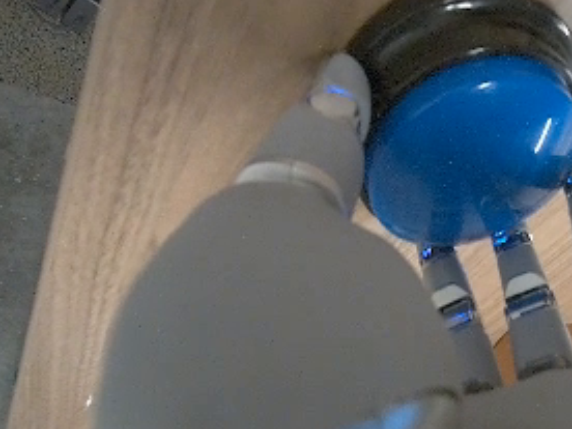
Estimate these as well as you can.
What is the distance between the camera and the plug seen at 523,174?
Can't see any plug
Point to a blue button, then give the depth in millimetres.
471,137, 121 mm
